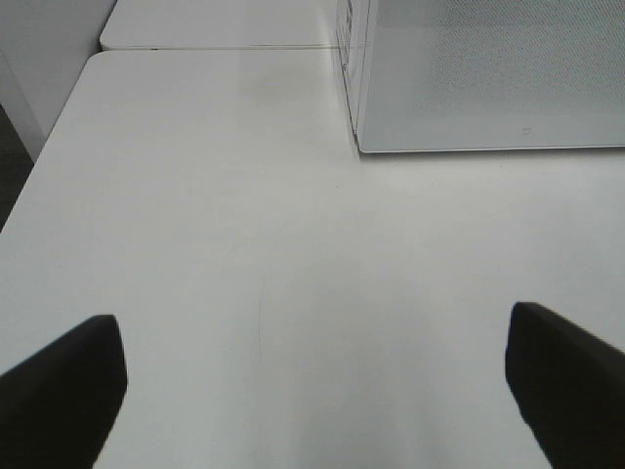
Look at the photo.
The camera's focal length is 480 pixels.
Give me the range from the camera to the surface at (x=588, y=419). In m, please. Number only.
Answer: 0.090
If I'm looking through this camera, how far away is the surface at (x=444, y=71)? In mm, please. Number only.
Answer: 480
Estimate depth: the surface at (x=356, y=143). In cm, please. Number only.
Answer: 57.3
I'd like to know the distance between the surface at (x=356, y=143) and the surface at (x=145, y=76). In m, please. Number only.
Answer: 0.322
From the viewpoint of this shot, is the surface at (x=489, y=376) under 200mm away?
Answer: no
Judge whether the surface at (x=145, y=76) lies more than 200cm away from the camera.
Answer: no
